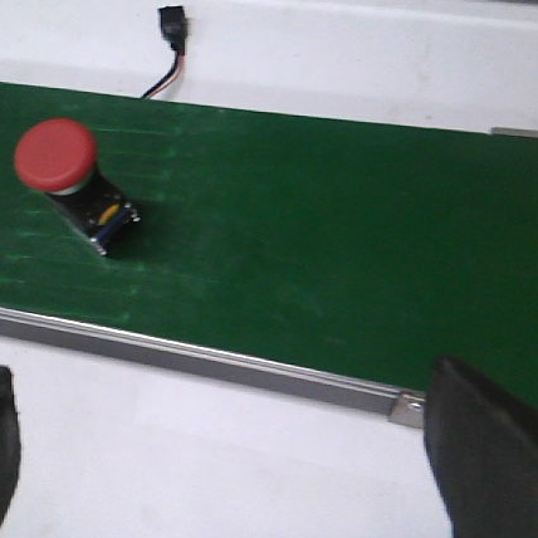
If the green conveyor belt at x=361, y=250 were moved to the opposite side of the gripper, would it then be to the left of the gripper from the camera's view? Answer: Yes.
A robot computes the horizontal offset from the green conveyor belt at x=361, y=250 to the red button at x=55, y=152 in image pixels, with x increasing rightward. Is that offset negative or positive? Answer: Negative.
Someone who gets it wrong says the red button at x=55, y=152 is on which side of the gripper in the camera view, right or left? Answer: Right.
